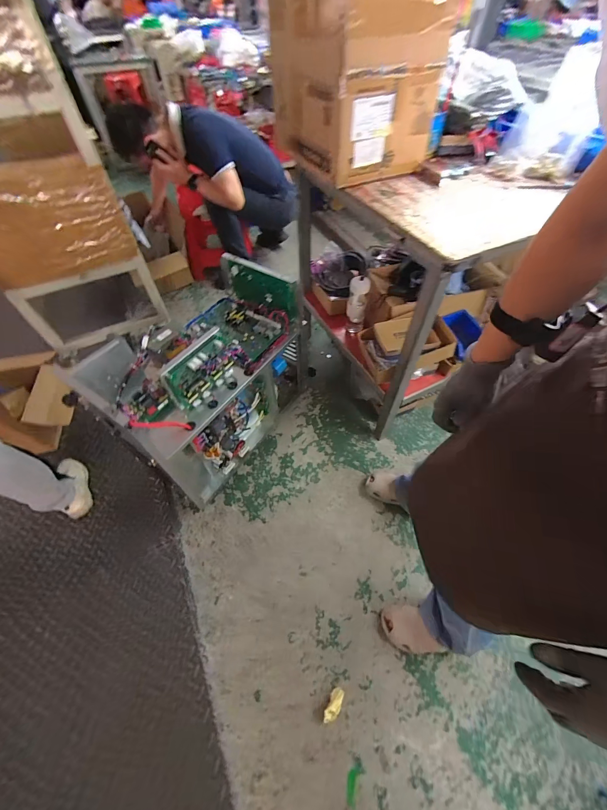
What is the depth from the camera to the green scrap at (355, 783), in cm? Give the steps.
Edge pixels: (357, 763), (347, 809)
Actual span parallel to the image plane ~ 10.9 cm
Span in pixels = sqrt((357 - 347)**2 + (809 - 763)**2) = 47 px
Focal length ~ 310 px
Distance = focal length * actual span / span in pixels = 310 * 10.9 / 47 = 71.9 cm
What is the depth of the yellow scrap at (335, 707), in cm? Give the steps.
Edge pixels: (340, 687), (326, 724)
Actual span parallel to the image plane ~ 9.8 cm
Span in pixels = sqrt((340 - 326)**2 + (724 - 687)**2) = 40 px
Distance = focal length * actual span / span in pixels = 310 * 9.8 / 40 = 76.0 cm
